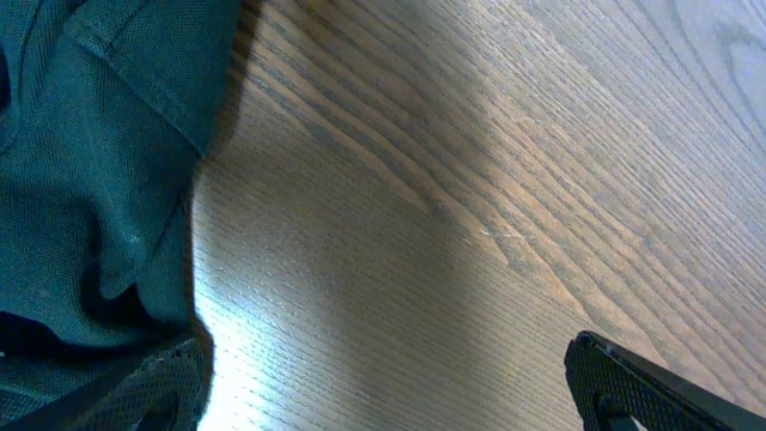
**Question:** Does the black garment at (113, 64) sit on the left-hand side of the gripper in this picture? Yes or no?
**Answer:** yes

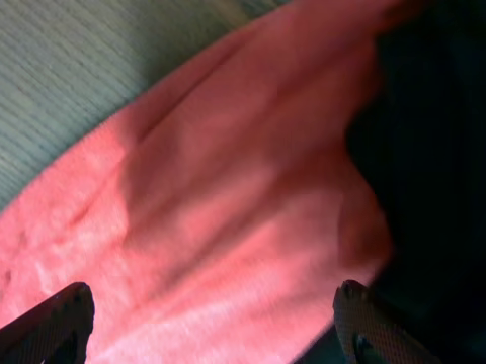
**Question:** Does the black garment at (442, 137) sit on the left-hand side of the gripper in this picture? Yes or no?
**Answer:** no

